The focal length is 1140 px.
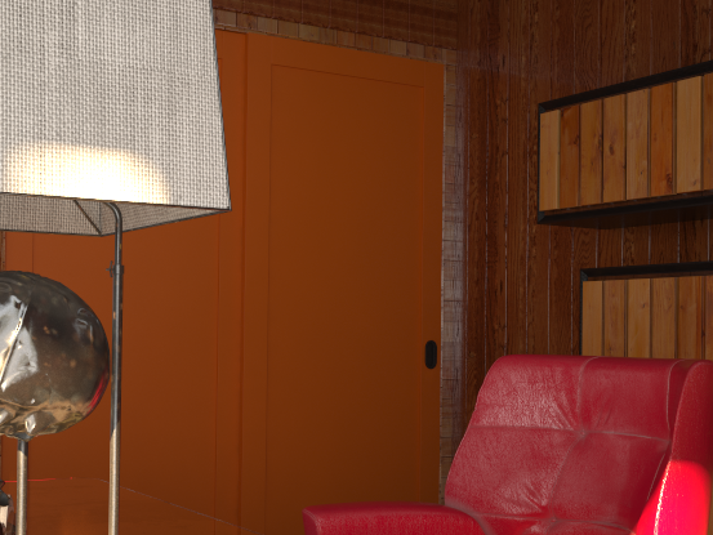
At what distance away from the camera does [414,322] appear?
445cm

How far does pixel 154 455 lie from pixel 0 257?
2.81 feet

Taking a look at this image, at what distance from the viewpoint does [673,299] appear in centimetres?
316

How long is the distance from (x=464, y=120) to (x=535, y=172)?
0.49 metres

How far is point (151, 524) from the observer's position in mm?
2102

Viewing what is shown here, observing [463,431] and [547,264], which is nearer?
[547,264]

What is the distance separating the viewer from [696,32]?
11.7 feet

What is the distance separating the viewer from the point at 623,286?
3.33m

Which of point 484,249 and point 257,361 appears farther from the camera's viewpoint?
point 484,249

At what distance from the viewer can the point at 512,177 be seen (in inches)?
168

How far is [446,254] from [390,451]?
0.81 m

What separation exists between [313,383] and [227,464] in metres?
0.44

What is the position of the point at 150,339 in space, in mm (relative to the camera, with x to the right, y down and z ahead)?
(-708, 248, 3902)

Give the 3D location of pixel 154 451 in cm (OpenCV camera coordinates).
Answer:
(-69, 63, 389)

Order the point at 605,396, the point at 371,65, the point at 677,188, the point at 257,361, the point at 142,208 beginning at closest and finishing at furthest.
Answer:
the point at 142,208, the point at 605,396, the point at 677,188, the point at 257,361, the point at 371,65

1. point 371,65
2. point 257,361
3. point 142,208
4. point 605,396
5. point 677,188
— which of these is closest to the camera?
point 142,208

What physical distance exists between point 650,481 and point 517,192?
7.17 ft

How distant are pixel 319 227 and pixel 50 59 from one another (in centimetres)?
337

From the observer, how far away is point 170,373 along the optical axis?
394cm

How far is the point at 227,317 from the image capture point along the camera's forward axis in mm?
4048

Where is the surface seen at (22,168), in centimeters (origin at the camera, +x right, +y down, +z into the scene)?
(-25, -7, 86)

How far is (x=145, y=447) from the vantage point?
3873mm

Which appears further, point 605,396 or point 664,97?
point 664,97
